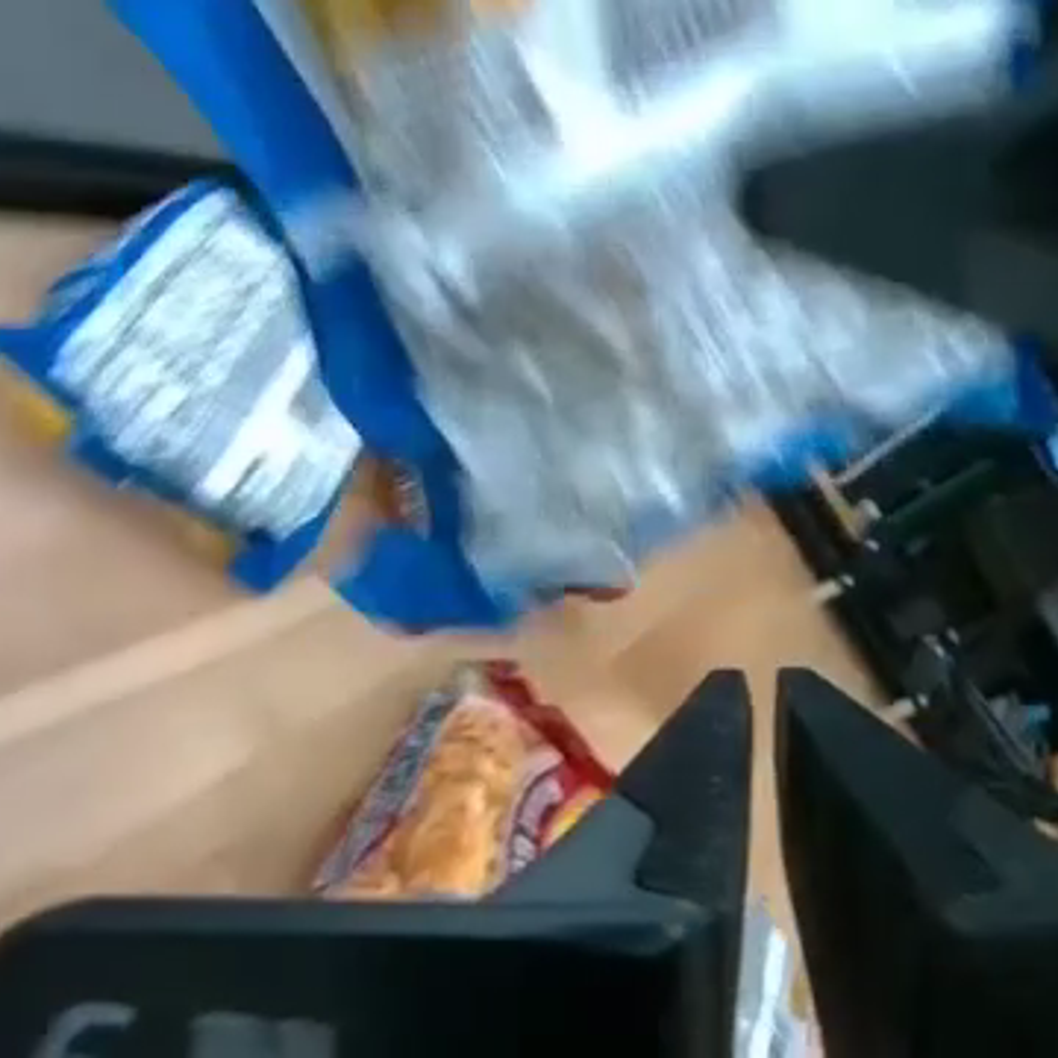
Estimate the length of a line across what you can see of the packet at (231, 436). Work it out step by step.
Real size ≈ 11.1 cm
Edge pixels: (98, 257), (313, 547)
Apparent size = sqrt((313 - 98)^2 + (547 - 257)^2) = 361 px
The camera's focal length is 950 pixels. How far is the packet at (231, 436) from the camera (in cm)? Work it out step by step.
Distance = focal length * real size / apparent size = 950 * 11.1 / 361 = 29.2 cm
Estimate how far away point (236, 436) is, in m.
0.300
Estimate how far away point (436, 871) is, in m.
0.275
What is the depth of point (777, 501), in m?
0.736
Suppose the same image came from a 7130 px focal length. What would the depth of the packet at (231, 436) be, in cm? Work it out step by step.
Distance = focal length * real size / apparent size = 7130 * 11.1 / 361 = 219.2 cm
